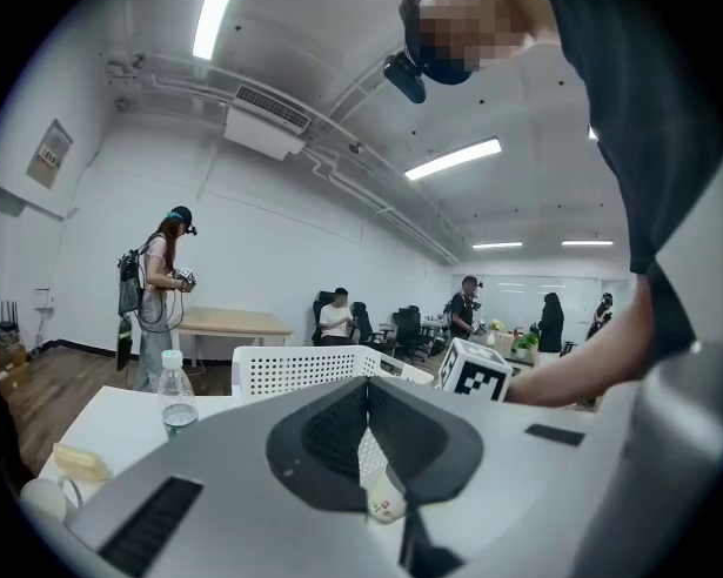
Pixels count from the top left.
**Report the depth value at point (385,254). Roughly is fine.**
3.7m.

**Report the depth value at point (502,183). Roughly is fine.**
2.6m.

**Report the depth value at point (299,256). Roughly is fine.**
2.5m.

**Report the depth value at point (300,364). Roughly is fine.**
0.4m.

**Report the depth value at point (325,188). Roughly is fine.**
2.7m.

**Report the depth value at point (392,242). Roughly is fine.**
3.8m.

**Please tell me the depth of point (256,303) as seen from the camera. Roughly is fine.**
2.1m.

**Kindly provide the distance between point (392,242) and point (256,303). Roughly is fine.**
2.9m.

